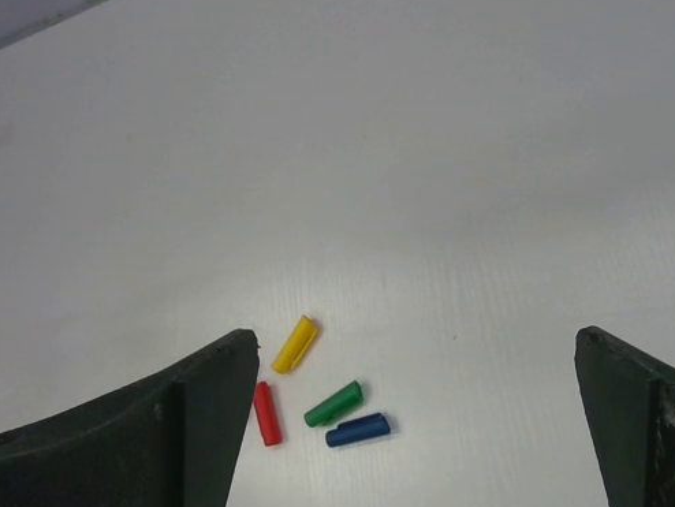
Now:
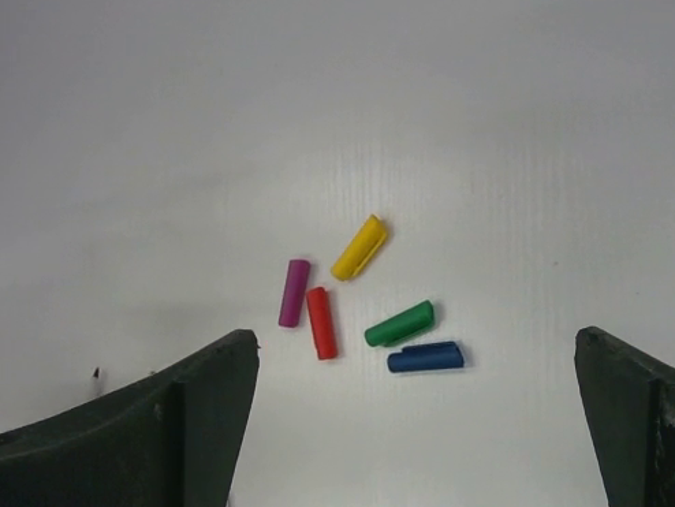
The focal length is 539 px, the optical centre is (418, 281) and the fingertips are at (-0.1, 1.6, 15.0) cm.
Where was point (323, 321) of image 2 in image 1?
[267, 411]
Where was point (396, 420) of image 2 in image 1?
[337, 490]
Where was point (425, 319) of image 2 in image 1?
[354, 397]
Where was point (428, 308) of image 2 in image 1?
[356, 387]
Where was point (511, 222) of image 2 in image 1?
[419, 309]
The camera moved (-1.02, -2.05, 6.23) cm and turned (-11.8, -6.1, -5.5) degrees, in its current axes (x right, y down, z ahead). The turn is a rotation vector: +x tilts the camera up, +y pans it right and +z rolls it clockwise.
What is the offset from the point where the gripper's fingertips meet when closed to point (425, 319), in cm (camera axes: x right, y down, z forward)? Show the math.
Match in image 1: (354, 397)
Lens distortion: small
Without the rotation = (354, 397) rotated by (11.8, 6.1, 5.5) degrees = (407, 280)
Disparity in y = 280 - 319 = -39 px
Pixels from centre = 280 - 281 = -1 px
Depth = (focal length × move down - pixels from centre × move ahead) / disparity = (539 × (-2.05) - (-1) × 6.23) / (-39) = (-1104.95 - (-6.23)) / (-39) = -1098.72 / (-39) = 28.2 cm
Right of the camera = (x - centre x) × depth / focal length = (425 - 418) × 28.2 / 539 = 0.4 cm
Down from the camera = (y - centre y) × depth / focal length = (319 - 281) × 28.2 / 539 = 2.0 cm
From the fingertips = (right, down, depth) - fingertips = (0.4, 2.0, 28.2) - (-0.1, 1.6, 15.0) = (0.5, 0.4, 13.2) cm
If I closed now, would that point be between the fingertips? no
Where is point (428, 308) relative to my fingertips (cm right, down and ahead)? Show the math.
Match in image 1: (356, 387)
Lens distortion: small
Without the rotation = (356, 387) rotated by (11.8, 6.1, 5.5) degrees = (410, 271)
Disparity in y = 271 - 308 = -37 px
Pixels from centre = 271 - 281 = -10 px
Depth = (focal length × move down - pixels from centre × move ahead) / disparity = (539 × (-2.05) - (-10) × 6.23) / (-37) = (-1104.95 - (-62.3)) / (-37) = -1042.65 / (-37) = 28.2 cm
Right of the camera = (x - centre x) × depth / focal length = (428 - 418) × 28.2 / 539 = 0.5 cm
Down from the camera = (y - centre y) × depth / focal length = (308 - 281) × 28.2 / 539 = 1.4 cm
From the fingertips = (right, down, depth) - fingertips = (0.5, 1.4, 28.2) - (-0.1, 1.6, 15.0) = (0.6, -0.2, 13.2) cm
If I closed now, would that point be between the fingertips? no
